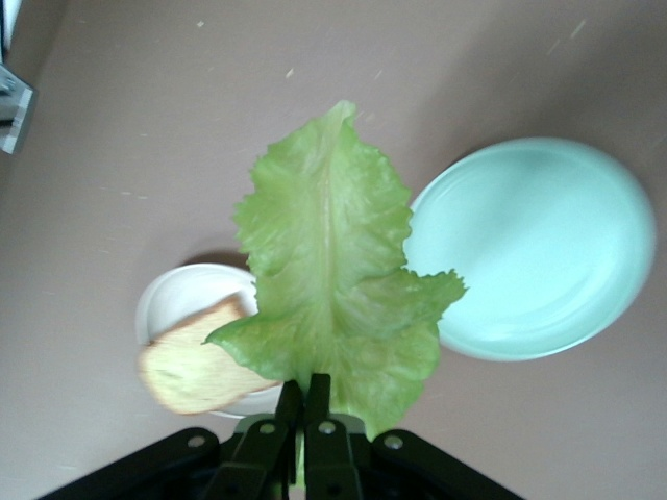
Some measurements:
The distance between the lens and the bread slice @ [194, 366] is 0.454 m.
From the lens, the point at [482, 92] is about 0.323 m away.
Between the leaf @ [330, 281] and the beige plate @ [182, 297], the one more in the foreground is the leaf.
